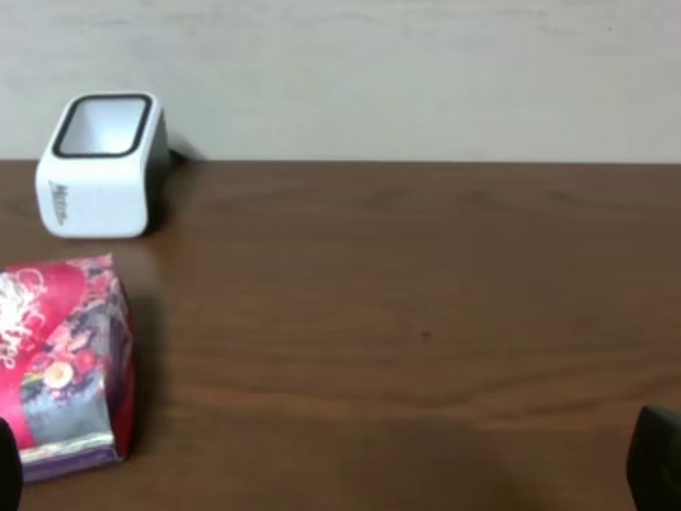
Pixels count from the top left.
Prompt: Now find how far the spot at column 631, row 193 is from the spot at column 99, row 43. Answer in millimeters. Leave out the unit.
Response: 505

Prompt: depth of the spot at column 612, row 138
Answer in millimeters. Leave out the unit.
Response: 581

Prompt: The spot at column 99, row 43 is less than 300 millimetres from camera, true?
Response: no

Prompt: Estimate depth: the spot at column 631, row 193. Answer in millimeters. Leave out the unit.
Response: 540

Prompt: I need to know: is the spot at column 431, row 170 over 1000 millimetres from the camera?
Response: no

